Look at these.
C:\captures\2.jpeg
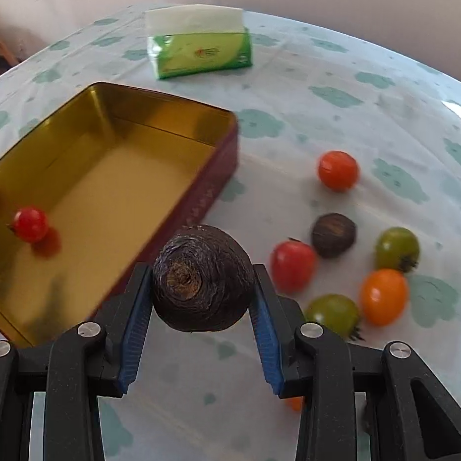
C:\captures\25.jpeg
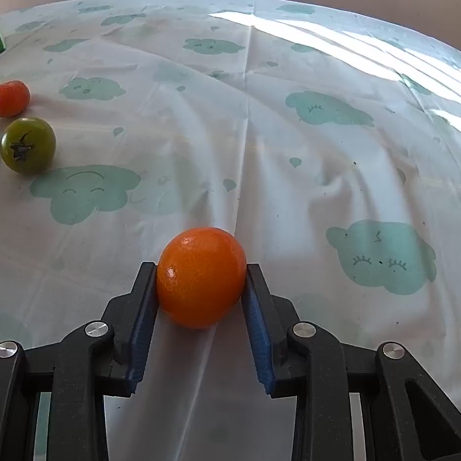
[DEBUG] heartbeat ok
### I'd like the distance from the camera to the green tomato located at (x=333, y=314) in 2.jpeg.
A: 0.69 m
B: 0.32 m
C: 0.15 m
C

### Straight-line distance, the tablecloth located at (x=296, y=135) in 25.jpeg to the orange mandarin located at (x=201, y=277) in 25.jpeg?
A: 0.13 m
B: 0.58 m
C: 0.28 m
A

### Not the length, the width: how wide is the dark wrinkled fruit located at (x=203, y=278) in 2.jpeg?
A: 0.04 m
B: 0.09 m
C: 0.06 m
A

